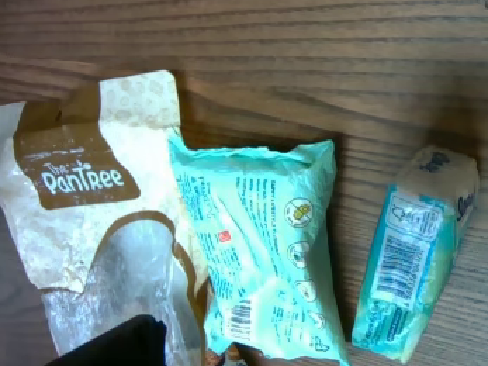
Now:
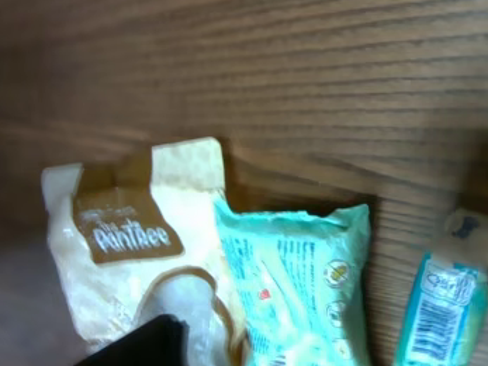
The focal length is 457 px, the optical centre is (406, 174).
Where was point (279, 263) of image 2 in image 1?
[238, 202]
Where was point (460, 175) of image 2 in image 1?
[431, 109]
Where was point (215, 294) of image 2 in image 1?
[175, 239]
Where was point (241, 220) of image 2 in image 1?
[197, 157]
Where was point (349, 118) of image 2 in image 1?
[313, 48]
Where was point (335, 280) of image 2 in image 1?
[298, 220]
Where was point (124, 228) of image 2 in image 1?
[75, 171]
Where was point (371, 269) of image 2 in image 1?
[338, 211]
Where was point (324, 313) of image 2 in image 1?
[287, 254]
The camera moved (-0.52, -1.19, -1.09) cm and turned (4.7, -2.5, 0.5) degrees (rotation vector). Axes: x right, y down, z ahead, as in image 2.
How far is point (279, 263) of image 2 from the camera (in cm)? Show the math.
Same point in image 1: (238, 202)
Lens distortion: small
Corrected for the turn = (238, 202) rotated by (-4.7, 2.5, -0.5) degrees = (259, 241)
Parallax in y = 241 − 263 = -22 px
Pixels from centre = 241 − 174 = 67 px
Depth = (focal length × move down − pixels from centre × move ahead) / parallax = (457 × (-1.19) − 67 × (-1.09)) / (-22) = (-543.83 − (-73.03)) / (-22) = -470.8 / (-22) = 21.4 cm
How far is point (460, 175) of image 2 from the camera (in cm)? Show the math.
Same point in image 1: (431, 109)
Lens distortion: small
Corrected for the turn = (431, 109) rotated by (-4.7, 2.5, -0.5) degrees = (450, 146)
Parallax in y = 146 − 175 = -29 px
Pixels from centre = 146 − 174 = -28 px
Depth = (focal length × move down − pixels from centre × move ahead) / parallax = (457 × (-1.19) − (-28) × (-1.09)) / (-29) = (-543.83 − 30.52) / (-29) = -574.35 / (-29) = 19.8 cm
